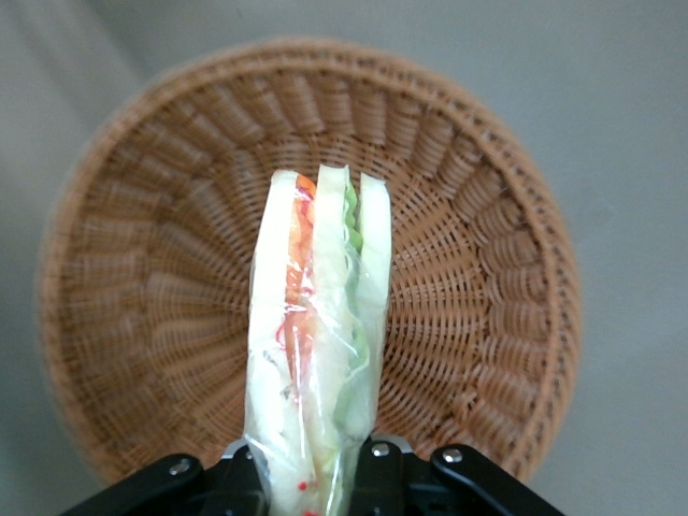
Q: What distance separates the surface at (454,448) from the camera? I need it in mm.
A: 113 mm
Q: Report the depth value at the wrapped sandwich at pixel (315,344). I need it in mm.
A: 133 mm
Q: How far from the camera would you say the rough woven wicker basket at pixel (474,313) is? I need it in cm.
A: 25.5 cm
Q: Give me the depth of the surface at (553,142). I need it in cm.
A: 25.8 cm
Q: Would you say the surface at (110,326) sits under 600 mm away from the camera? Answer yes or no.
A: yes
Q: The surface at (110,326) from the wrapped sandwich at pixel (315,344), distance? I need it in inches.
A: 7.3 in
